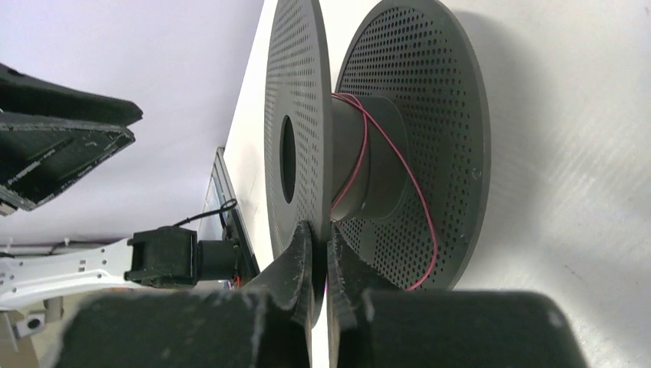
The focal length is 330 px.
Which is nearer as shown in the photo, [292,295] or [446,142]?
[292,295]

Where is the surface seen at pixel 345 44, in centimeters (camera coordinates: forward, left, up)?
(31.4, -1.9, 13.5)

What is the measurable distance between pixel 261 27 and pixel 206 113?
8.46 inches

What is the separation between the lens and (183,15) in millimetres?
540

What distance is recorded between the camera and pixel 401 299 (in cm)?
3.2

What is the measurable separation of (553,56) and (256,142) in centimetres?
41.8

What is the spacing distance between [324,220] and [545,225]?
0.353ft

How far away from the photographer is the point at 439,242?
17.2cm

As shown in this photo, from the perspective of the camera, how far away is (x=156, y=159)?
0.70 metres

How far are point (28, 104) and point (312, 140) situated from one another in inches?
8.99

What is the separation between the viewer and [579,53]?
146 mm

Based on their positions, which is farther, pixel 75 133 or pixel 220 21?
pixel 220 21

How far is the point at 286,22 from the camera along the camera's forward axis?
166 millimetres

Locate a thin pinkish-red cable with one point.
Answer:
(418, 192)

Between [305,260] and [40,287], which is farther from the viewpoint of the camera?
[40,287]

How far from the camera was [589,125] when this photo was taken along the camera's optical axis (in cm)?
14.1

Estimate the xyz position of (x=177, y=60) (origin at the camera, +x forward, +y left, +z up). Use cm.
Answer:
(58.1, 26.1, 22.2)

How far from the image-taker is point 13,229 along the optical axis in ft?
2.29
